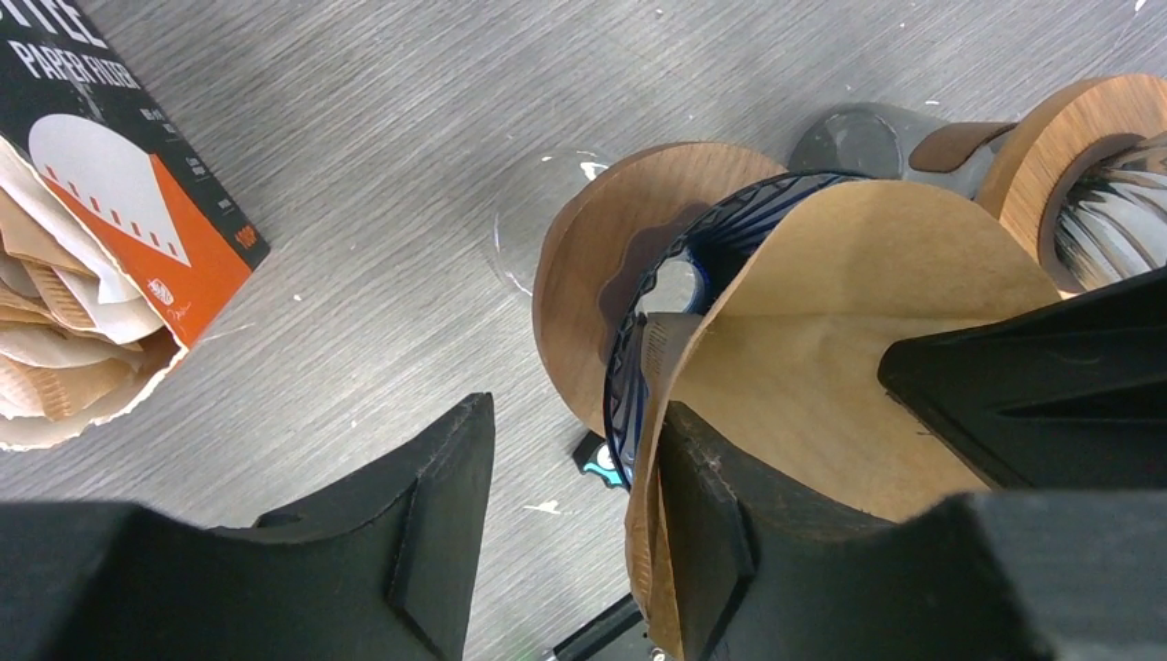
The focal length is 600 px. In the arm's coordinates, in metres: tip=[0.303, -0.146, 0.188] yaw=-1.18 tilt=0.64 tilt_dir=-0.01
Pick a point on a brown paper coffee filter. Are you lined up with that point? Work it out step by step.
Brown paper coffee filter: at (889, 265)
Going straight down, the gripper lands at: (546, 366)
Offset right in the picture ~ 0.071 m
Offset up in the picture ~ 0.037 m
Picture right, in the arm's axes = (cos(yaw), sin(yaw)) = (cos(-1.18), sin(-1.18)) = (0.381, -0.925)
Picture up, in the arm's axes = (-sin(yaw), cos(yaw)) = (0.925, 0.381)
Move = offset right * picture right + offset up * picture up = 0.071 * (0.381, -0.925) + 0.037 * (0.925, 0.381) = (0.061, -0.052) m
New position = tip + move = (0.303, -0.146) + (0.061, -0.052) = (0.364, -0.198) m
Length of the move = sqrt(0.061**2 + (-0.052)**2) = 0.080 m
Lined up (within 0.02 m)? 0.080 >= 0.02, so no
